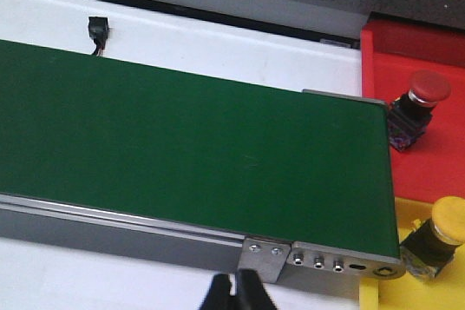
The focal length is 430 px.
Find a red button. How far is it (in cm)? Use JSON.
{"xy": [430, 86], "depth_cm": 38.5}
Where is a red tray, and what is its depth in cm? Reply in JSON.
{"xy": [461, 157], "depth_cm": 44.5}
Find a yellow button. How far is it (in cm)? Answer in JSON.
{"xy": [457, 220], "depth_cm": 30.8}
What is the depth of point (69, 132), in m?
0.327
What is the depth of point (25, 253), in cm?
34.3
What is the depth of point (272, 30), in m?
0.534
